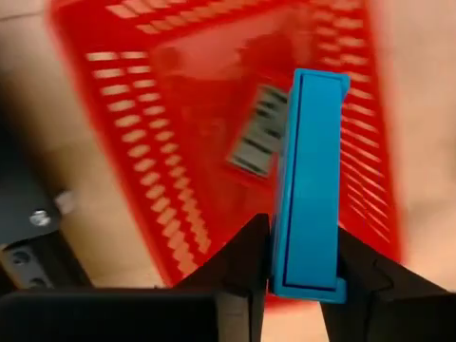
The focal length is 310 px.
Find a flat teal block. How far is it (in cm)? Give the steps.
Pixel: (308, 152)
Opposite edges: (308, 299), (311, 70)
Size in the image = sqrt((311 - 308)**2 + (299 - 70)**2) = 229 px
Real size ~ 5.6 cm
Depth = focal length * real size / size in the image = 310 * 5.6 / 229 = 7.6 cm
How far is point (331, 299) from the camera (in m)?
0.07
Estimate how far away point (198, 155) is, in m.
0.18
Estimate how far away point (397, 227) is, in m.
0.13
